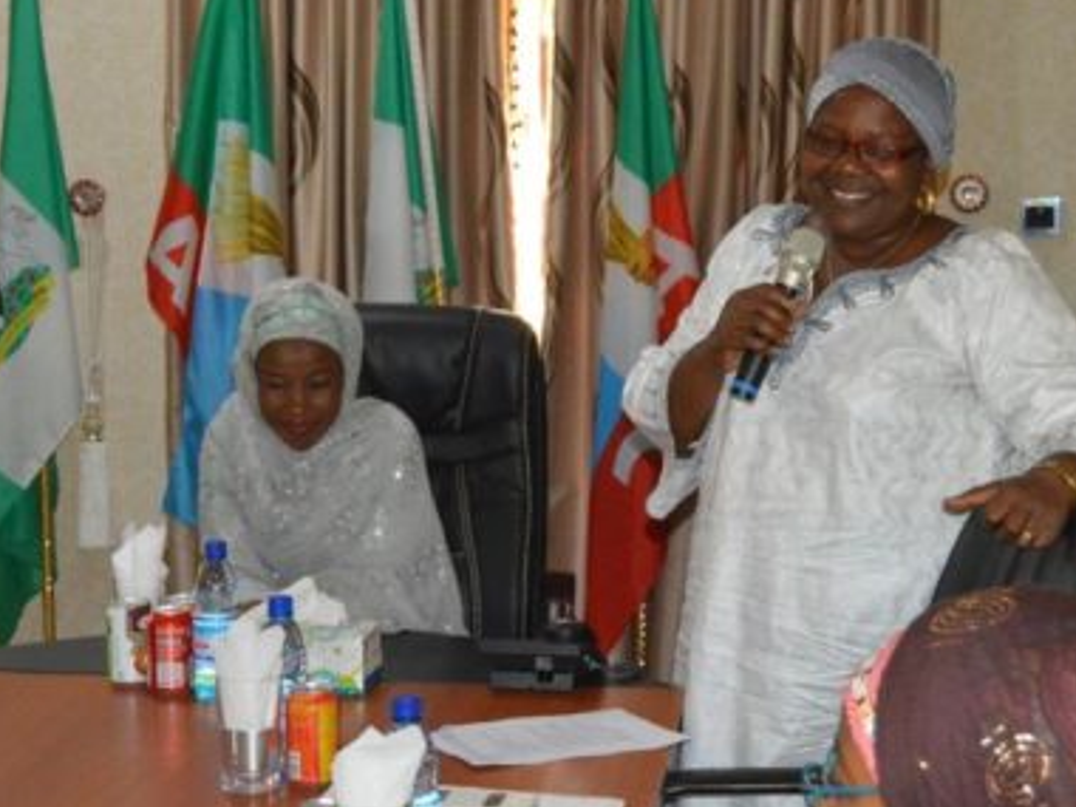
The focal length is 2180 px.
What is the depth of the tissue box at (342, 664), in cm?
285.2
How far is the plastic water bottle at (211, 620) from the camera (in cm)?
285.9
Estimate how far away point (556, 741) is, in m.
2.66
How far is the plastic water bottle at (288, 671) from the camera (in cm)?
259.4
